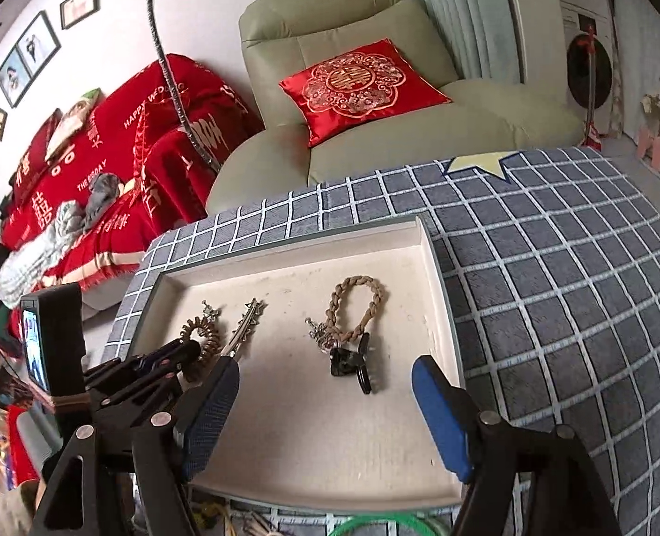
**Tell me how far into the scene pixel (x=104, y=255) sits, measured from the camera. In centimeters, please.**
86.5 cm

**Pixel (x=93, y=166) vs pixel (x=150, y=177): is the first one farther from the camera? Write 1 for yes and 0 for no.**
1

**Tell me how far into the scene pixel (x=471, y=219) sits, measured from the camera. In centimeters, please.**
25.5 cm

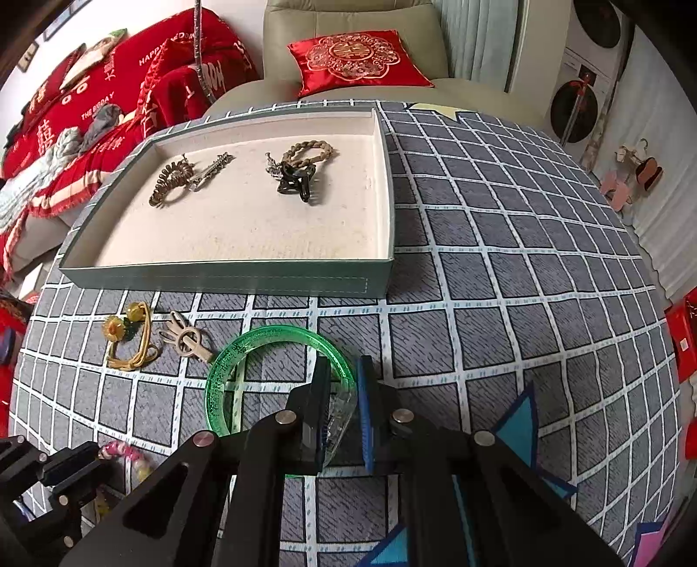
**Tell me how far into the scene pixel (x=527, y=302) sits, measured from the camera. In centimeters, please.**
14.8 cm

**Pixel (x=160, y=152) vs pixel (x=289, y=510): is the first one farther from the camera? Write 1 for yes and 0 for no.**
1

**Tell me how far into the scene pixel (x=373, y=326) sits, measured from the camera. In centimeters, please.**
14.5 cm

